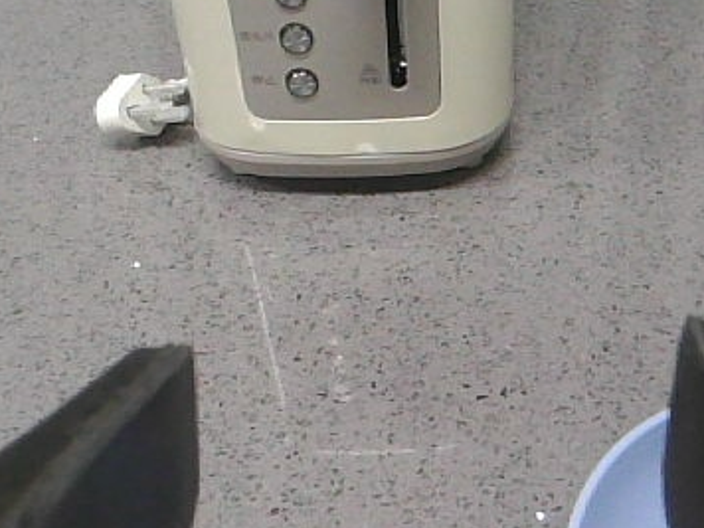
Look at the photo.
The distance between the camera and the spot at (50, 487) comes out to 0.081m.
Taking depth into account, the spot at (352, 56) and the spot at (248, 93) are 0.050m apart.
The vector from the spot at (254, 248) to the spot at (50, 487) has a length of 0.344m.
As far as I can tell, the spot at (248, 93) is 0.410m from the camera.
The spot at (352, 56) lies at roughly 0.390m from the camera.
As the crow flies, the spot at (489, 313) to the spot at (378, 115) is 0.098m.
As far as I can tell, the spot at (254, 248) is 0.423m from the camera.
